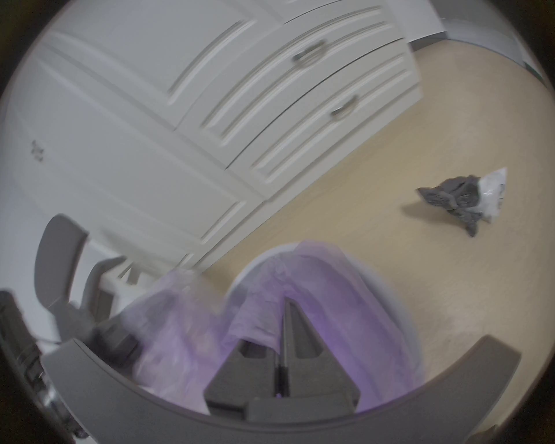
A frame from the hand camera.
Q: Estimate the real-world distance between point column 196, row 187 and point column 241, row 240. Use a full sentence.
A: As the crow flies, point column 196, row 187 to point column 241, row 240 is 31.9 cm.
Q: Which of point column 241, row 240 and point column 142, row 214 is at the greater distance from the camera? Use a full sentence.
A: In terms of distance to the camera, between point column 241, row 240 and point column 142, row 214 the larger belongs to point column 241, row 240.
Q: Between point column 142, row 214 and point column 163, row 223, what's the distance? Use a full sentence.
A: From point column 142, row 214 to point column 163, row 223 it is 8.9 cm.
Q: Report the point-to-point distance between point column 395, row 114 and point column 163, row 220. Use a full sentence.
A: A string stretched from point column 395, row 114 to point column 163, row 220 would measure 96.0 cm.
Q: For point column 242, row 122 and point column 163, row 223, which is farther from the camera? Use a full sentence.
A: Looking at point column 242, row 122 and point column 163, row 223, the one further back is point column 163, row 223.
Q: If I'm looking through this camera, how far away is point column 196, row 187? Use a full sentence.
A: The range from the camera to point column 196, row 187 is 43.9 cm.
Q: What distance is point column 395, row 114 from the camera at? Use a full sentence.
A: In camera coordinates, point column 395, row 114 has a depth of 38.7 cm.
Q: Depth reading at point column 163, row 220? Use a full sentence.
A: Looking through the camera, point column 163, row 220 is about 48.7 cm away.
